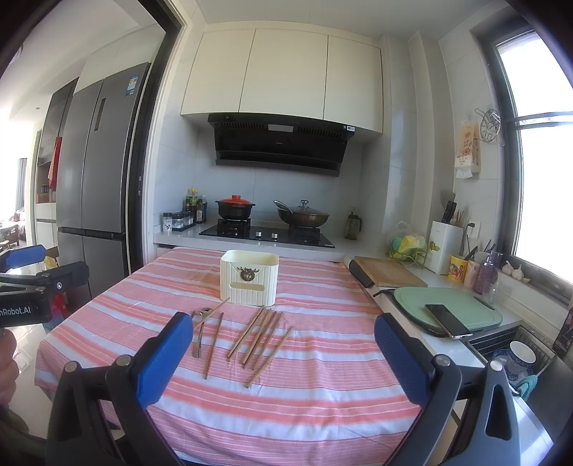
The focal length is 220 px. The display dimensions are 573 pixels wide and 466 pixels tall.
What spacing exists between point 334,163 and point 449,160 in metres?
0.791

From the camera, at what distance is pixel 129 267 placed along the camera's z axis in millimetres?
1037

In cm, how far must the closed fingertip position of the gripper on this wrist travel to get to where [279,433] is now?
25.6

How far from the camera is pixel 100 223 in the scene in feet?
3.233

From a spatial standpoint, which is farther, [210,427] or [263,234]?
[263,234]

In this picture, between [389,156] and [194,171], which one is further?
[194,171]

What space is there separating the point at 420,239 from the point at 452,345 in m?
0.703

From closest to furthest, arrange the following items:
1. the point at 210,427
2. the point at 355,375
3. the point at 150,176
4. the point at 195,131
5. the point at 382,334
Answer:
the point at 382,334, the point at 210,427, the point at 355,375, the point at 150,176, the point at 195,131

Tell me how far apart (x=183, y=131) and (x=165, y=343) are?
1503 millimetres

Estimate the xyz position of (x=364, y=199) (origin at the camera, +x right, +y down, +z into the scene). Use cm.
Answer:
(57.2, -33.9, 144.1)

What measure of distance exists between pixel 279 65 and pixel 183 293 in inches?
53.62

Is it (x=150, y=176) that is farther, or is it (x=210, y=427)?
(x=150, y=176)

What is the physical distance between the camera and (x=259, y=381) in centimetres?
33.7

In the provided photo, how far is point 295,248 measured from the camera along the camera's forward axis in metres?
1.086

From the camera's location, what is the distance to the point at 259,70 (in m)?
1.028

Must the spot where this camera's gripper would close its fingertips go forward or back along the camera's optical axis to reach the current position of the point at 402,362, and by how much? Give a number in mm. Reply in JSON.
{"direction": "back", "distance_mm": 52}

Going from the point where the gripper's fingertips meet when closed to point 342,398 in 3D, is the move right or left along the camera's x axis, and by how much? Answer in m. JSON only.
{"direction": "right", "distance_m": 0.103}

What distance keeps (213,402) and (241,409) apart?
4.6cm

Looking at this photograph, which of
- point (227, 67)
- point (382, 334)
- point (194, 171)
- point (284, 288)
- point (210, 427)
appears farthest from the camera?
point (194, 171)

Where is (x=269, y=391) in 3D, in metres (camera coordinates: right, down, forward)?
(-0.022, 0.244, 0.317)

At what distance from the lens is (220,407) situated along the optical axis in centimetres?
26.7

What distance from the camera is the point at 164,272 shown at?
0.739 m

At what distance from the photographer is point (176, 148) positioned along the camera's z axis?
1.158 meters

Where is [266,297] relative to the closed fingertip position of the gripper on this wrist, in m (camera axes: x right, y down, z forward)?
(-0.045, 0.102, 0.479)

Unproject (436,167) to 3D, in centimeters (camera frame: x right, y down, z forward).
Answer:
(81.1, -42.5, 89.9)

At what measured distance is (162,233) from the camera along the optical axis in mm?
1090

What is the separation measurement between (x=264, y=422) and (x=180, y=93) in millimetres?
1541
